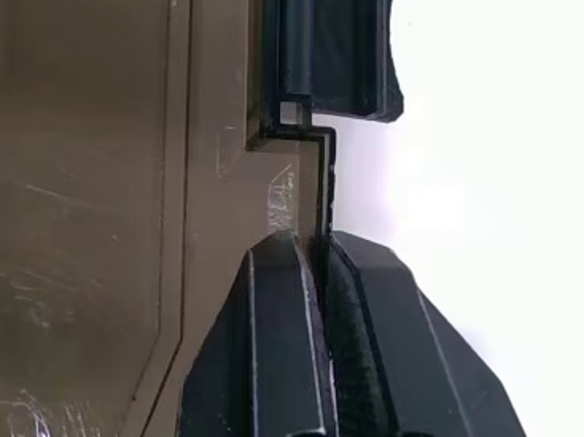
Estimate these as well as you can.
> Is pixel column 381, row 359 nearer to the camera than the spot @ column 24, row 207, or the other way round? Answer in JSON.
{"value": "pixel column 381, row 359"}
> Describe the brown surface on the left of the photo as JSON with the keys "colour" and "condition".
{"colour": "brown", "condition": "scratched"}
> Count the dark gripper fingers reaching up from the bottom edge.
There are two dark gripper fingers.
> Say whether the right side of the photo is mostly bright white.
Yes, it is.
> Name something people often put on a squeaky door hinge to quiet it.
People often put a little lubricating oil on a squeaky hinge.
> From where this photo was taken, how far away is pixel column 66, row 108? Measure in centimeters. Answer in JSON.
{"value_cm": 10.9}
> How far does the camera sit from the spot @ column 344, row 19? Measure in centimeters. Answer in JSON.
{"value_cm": 10.7}
